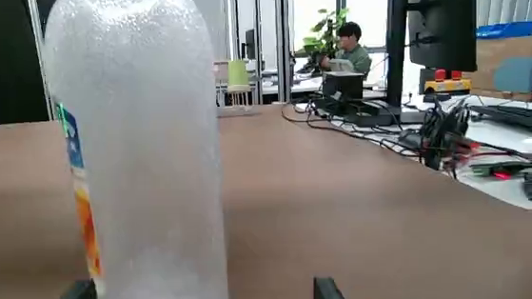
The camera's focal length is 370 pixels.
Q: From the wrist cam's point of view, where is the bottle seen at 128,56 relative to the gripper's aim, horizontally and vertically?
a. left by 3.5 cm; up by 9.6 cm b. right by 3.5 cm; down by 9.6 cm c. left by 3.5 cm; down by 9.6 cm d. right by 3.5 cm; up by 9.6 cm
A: a
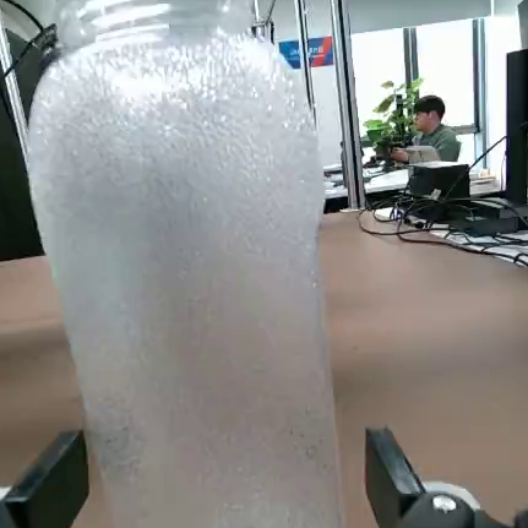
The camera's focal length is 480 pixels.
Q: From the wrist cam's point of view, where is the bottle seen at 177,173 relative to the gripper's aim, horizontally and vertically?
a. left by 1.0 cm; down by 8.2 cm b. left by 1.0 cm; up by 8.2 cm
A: b
